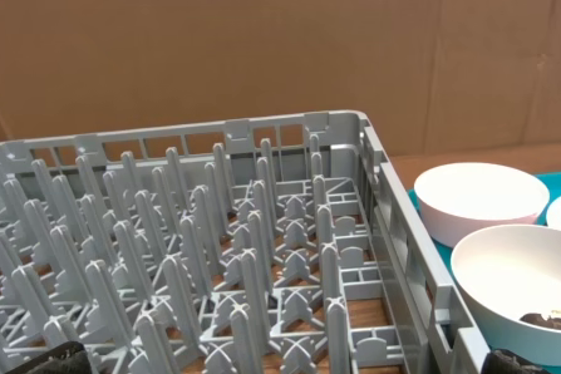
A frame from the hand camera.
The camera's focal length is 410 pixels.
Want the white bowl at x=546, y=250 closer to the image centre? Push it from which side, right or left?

right

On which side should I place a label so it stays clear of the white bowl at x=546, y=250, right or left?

left

